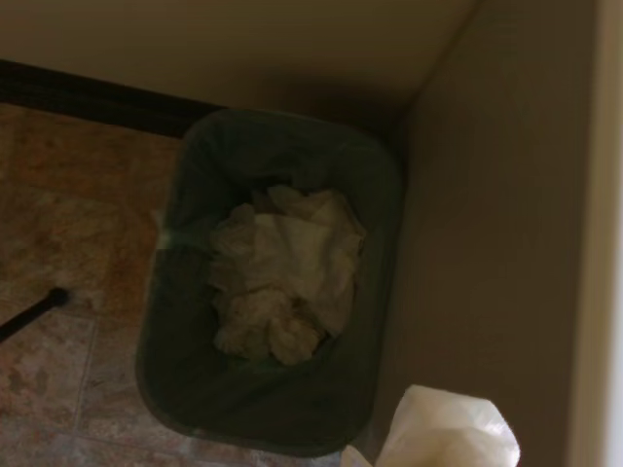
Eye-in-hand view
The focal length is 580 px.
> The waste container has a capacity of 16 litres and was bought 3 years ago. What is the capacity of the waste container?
The waste container has a capacity of 16 litres.
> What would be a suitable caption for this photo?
A lined waste bin holding crumpled white paper stands in a dim corner.
> Which one is more in the foreground, the point at x=17, y=309 or the bin seen at x=164, y=388? Reply in plain English.
The bin seen at x=164, y=388 is closest.
> Work out how far the point at x=168, y=391 is from the bin seen at x=164, y=388. Reply in plain English.
That's roughly 0.3 inches.
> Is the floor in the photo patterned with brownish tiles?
Yes, the floor has a brownish tile pattern.
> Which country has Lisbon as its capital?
Portugal
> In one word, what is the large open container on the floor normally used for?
Trash
